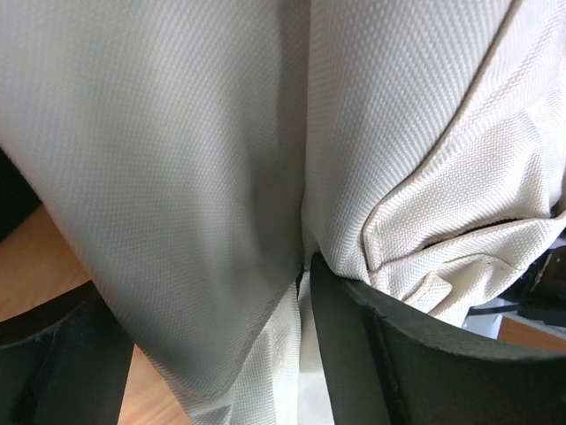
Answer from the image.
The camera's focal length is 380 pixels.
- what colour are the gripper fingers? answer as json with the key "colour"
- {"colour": "black"}
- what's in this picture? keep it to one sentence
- a close-up of some pale, textured fabric with stitched seams, with two dark gripper fingers at the bottom and a brown surface partly visible behind.
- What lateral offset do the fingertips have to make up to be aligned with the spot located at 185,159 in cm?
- 1.0 cm to the left
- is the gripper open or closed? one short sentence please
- the gripper looks open, with its two dark fingers spread apart.
